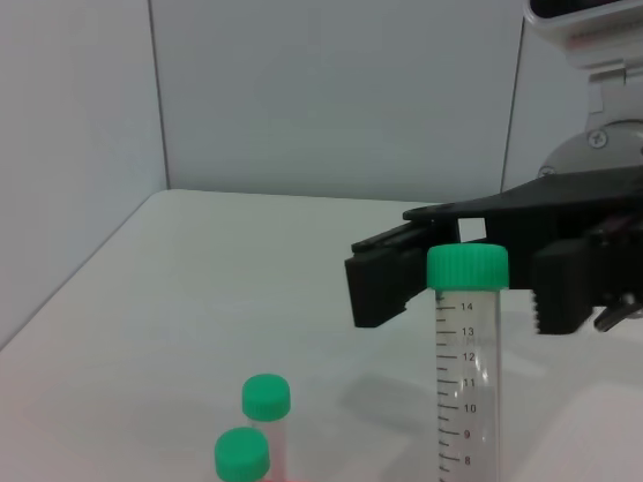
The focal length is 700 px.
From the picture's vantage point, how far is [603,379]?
50.6cm

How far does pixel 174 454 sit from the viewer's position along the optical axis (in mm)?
425

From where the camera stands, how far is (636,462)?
0.433 meters

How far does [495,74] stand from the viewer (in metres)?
0.722

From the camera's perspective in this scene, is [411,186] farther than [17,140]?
Yes

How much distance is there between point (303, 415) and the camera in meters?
0.459

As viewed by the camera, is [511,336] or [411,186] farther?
[411,186]

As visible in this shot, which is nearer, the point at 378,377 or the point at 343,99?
the point at 378,377

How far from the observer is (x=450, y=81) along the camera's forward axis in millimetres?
730

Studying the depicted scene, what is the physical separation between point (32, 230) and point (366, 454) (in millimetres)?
311

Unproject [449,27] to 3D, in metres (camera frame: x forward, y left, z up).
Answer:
(0.706, -0.126, 0.212)

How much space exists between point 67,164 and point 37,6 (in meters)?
0.128

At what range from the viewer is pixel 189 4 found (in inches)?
28.52

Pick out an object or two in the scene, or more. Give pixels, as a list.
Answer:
- tube [468,388]

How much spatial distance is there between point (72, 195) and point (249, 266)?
166 mm

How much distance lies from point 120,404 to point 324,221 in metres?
0.327

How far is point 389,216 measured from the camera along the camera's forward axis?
75.2 cm

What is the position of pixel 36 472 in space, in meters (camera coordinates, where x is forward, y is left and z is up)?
(0.408, 0.167, -0.136)
